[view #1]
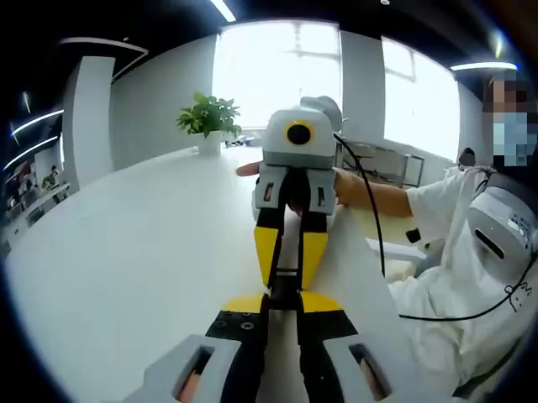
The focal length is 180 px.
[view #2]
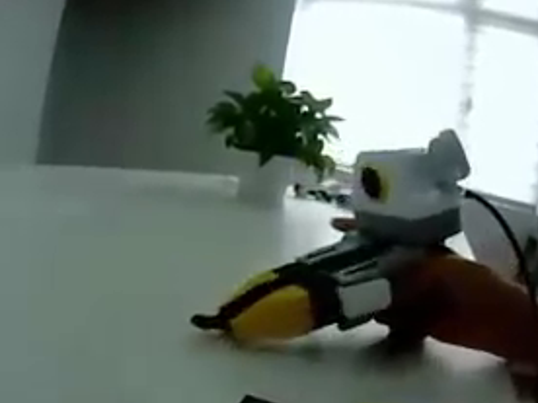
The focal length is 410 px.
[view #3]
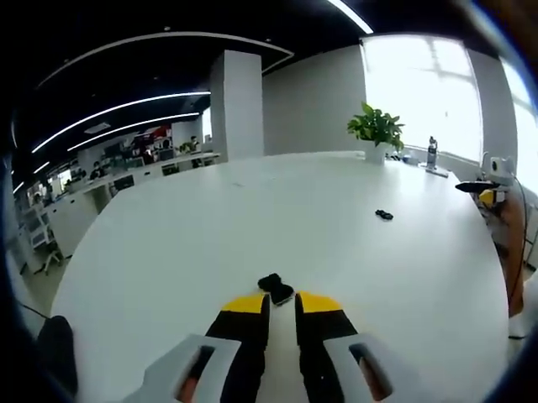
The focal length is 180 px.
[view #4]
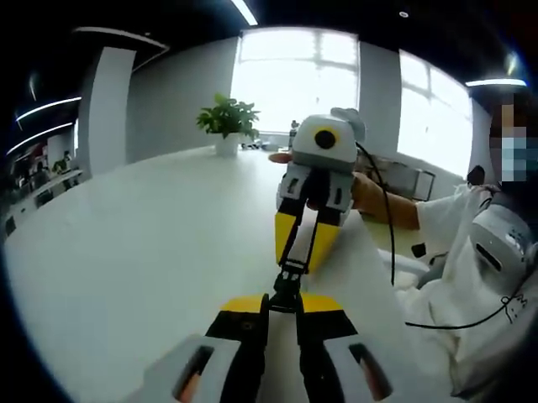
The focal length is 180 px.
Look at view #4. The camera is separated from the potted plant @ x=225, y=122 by 84.1 cm.
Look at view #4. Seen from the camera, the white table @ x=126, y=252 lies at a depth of 15.9 cm.
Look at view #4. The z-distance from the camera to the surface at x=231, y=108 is 83.2 cm.
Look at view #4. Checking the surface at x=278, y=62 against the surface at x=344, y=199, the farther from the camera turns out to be the surface at x=278, y=62.
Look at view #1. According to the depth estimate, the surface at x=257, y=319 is 7.6 cm from the camera.
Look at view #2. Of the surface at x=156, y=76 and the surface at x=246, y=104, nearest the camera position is the surface at x=246, y=104.
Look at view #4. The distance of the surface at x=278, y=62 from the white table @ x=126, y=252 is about 253.5 cm.
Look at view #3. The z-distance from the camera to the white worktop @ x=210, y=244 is 21.0 cm.
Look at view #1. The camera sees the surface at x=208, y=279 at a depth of 14.6 cm.
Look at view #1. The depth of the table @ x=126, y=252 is 16.2 cm.
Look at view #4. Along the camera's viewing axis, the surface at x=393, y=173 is 187.5 cm out.
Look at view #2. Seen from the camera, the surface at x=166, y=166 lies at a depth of 284.8 cm.
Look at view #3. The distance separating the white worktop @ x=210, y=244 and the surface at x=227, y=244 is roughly 2.3 cm.
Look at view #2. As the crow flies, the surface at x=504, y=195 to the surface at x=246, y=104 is 161.4 cm.
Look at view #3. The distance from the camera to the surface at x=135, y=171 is 151.8 cm.
